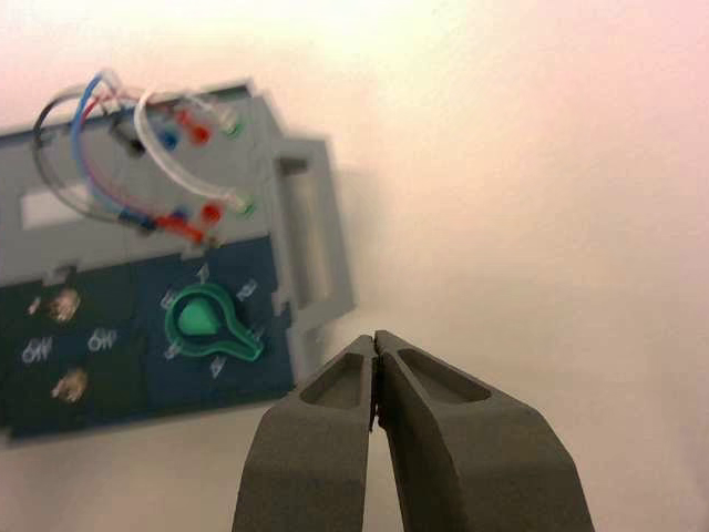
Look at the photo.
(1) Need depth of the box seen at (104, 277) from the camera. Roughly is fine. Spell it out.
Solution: Thirty-one centimetres
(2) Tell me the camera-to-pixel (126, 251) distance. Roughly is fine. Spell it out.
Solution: Thirty-one centimetres
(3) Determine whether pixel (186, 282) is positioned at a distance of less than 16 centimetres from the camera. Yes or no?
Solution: No
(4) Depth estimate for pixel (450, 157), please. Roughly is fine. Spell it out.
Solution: Thirty-two centimetres
